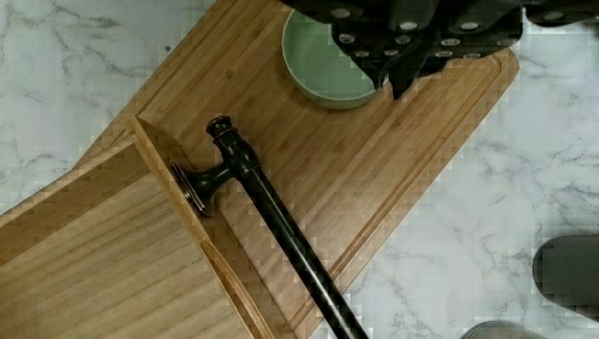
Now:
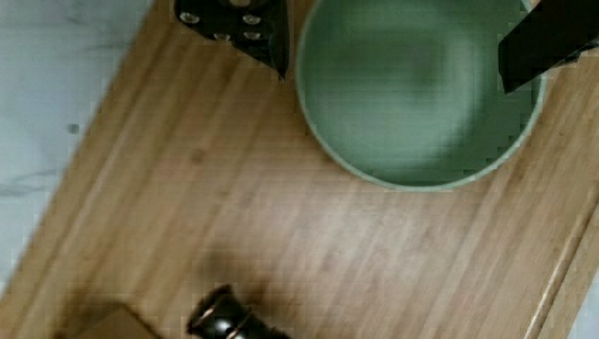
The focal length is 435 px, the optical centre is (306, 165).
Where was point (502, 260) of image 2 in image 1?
[377, 165]
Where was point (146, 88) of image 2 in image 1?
[212, 33]
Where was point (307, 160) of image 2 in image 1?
[286, 89]
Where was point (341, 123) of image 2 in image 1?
[308, 73]
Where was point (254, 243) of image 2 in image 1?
[248, 126]
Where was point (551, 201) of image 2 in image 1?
[413, 141]
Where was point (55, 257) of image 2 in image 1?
[144, 108]
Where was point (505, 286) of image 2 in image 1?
[376, 179]
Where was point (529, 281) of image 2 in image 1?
[389, 180]
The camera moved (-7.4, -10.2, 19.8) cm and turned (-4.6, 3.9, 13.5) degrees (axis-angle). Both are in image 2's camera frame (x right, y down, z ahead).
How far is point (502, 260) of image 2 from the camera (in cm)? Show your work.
In image 1: (377, 165)
Lens distortion: small
Without the rotation = (377, 165) rotated by (4.6, -3.9, -13.5) degrees = (341, 117)
Disparity in x = 341 - 502 = -161 px
Pixels from centre = 341 - 306 = 35 px
Depth = (focal length * move right - pixels from centre * move ahead) / disparity = (435 * (-7.4) - 35 * 19.8) / (-161) = (-3219 - 693) / (-161) = -3912 / (-161) = 24.3 cm
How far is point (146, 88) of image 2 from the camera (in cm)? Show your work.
In image 1: (212, 33)
Lens distortion: small
Without the rotation = (212, 33) rotated by (4.6, -3.9, -13.5) degrees = (144, 22)
Disparity in y = 22 - 88 = -66 px
Pixels from centre = 22 - 165 = -143 px
Depth = (focal length * move down - pixels from centre * move ahead) / disparity = (435 * (-10.2) - (-143) * 19.8) / (-66) = (-4437 - (-2831.4)) / (-66) = -1605.6 / (-66) = 24.3 cm
